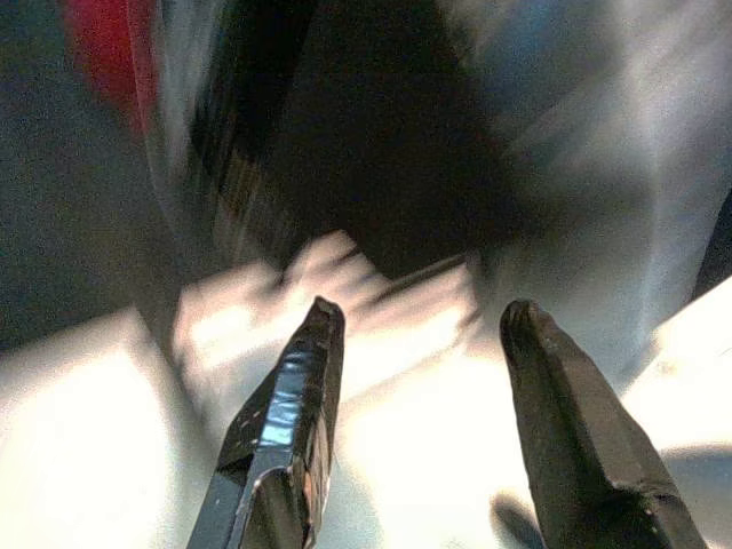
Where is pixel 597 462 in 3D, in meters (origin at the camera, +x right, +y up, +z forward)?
(0.031, -0.026, 0.063)

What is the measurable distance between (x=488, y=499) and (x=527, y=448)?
0.746 meters

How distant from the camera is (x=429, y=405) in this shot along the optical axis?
804 mm

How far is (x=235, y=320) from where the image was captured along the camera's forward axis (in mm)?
846

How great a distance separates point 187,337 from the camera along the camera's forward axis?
0.824 m

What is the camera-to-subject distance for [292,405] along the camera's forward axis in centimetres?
6.9

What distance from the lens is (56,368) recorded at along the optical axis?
2.629ft

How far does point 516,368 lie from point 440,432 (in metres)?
0.742

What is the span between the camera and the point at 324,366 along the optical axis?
0.256 feet

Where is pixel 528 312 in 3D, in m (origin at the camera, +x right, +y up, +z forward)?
(0.032, -0.008, 0.093)

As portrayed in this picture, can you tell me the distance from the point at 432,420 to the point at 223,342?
15.30 inches

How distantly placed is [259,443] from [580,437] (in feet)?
0.150

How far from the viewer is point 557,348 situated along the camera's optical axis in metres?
0.082

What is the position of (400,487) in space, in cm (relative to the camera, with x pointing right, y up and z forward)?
(5.3, -34.1, 73.7)

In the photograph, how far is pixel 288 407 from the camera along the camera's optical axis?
0.069 metres

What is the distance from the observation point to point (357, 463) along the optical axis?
29.52 inches
